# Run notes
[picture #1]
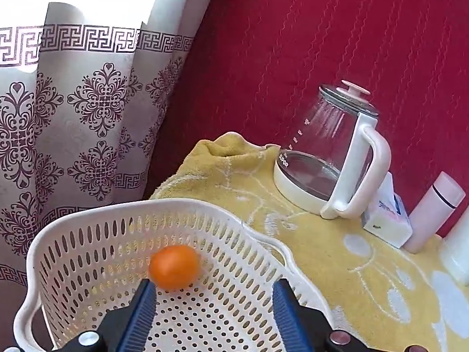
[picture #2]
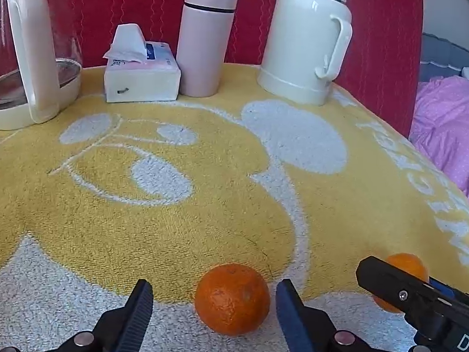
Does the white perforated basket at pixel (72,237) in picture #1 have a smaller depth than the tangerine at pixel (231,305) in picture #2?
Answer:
no
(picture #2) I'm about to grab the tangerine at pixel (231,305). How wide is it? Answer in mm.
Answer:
39mm
